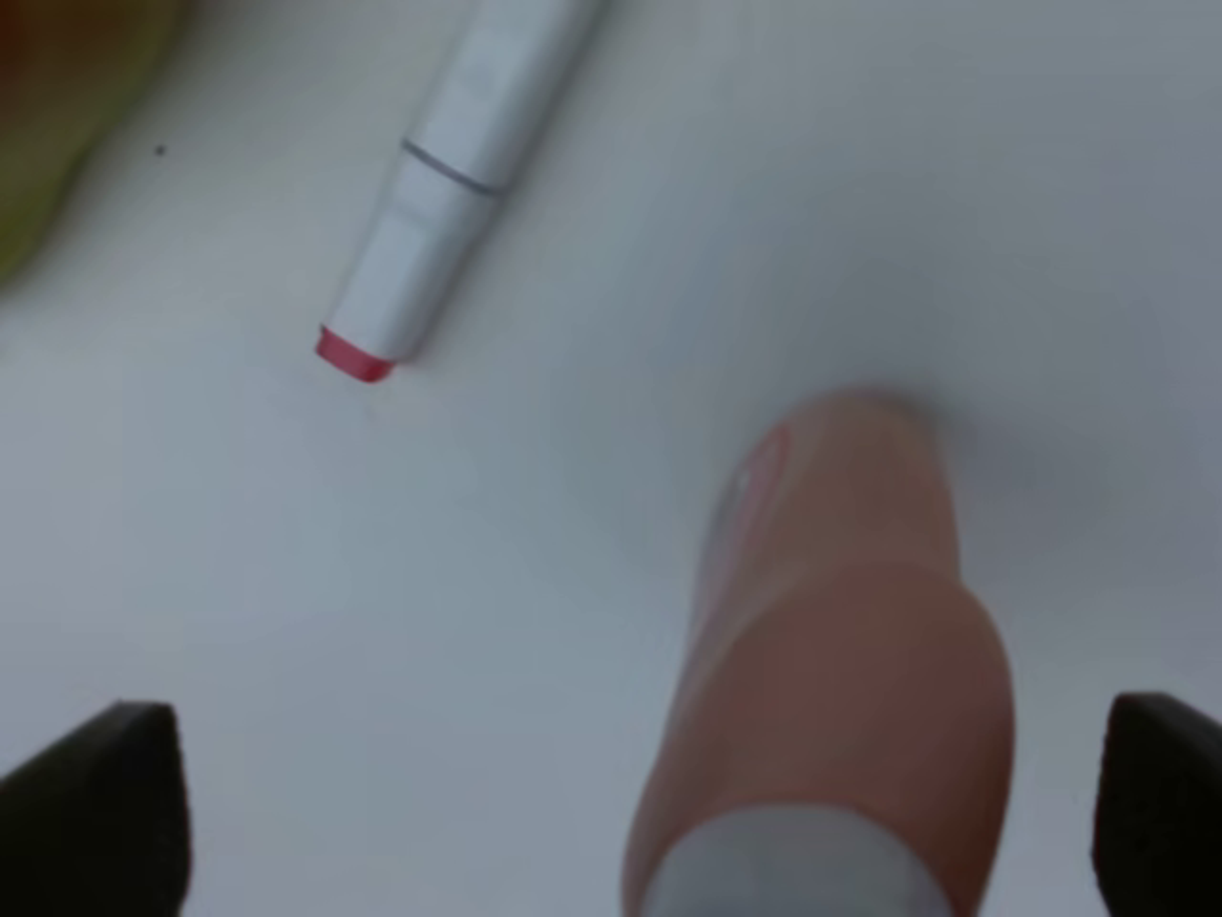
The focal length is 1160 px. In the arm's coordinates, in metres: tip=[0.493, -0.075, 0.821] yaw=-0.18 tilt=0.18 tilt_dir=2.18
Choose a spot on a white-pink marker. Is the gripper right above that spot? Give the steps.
White-pink marker: at (468, 172)
Spot straight below the gripper: (640, 752)
Error right in the image ≈ -0.034 m
Error up in the image ≈ 0.056 m
Image right, in the arm's axes = (cos(yaw), sin(yaw)) = (cos(-0.18), sin(-0.18)) = (0.984, -0.179)
Image up, in the arm's axes = (-sin(yaw), cos(yaw)) = (0.179, 0.984)
Move = error right × image right + error up × image up = -0.034 × (0.984, -0.179) + 0.056 × (0.179, 0.984) = (-0.023, 0.061) m
Goal = tip + move = (0.493, -0.075) + (-0.023, 0.061) = (0.470, -0.014) m
Distance to move = √((-0.023)² + 0.061²) = 0.065 m
Lined up (within 0.02 m)? 0.065 ≥ 0.02, so no
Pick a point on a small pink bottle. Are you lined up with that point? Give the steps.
Small pink bottle: at (841, 669)
Spot straight below the gripper: (640, 752)
Error right in the image ≈ 0.019 m
Error up in the image ≈ 0.013 m
Image right, in the arm's axes = (cos(yaw), sin(yaw)) = (cos(-0.18), sin(-0.18)) = (0.984, -0.179)
Image up, in the arm's axes = (-sin(yaw), cos(yaw)) = (0.179, 0.984)
Move = error right × image right + error up × image up = 0.019 × (0.984, -0.179) + 0.013 × (0.179, 0.984) = (0.021, 0.009) m
Goal = tip + move = (0.493, -0.075) + (0.021, 0.009) = (0.514, -0.066) m
Distance to move = √(0.021² + 0.009²) = 0.023 m
Lined up (within 0.02 m)? 0.023 ≥ 0.02, so no
